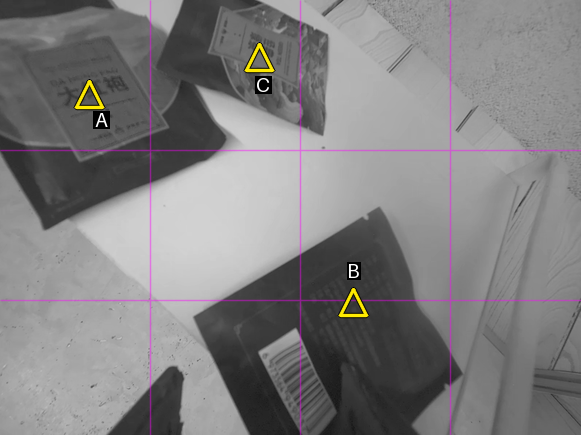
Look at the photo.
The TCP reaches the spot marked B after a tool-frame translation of 0.038 meters to the right, 0.015 meters up and 0.020 meters forward.
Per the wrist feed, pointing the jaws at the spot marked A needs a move up.
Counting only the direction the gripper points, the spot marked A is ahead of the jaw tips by 0.055 meters.
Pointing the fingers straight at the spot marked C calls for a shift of 0.004 meters to the left and 0.108 meters up.
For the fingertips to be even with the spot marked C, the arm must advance 0.099 meters.
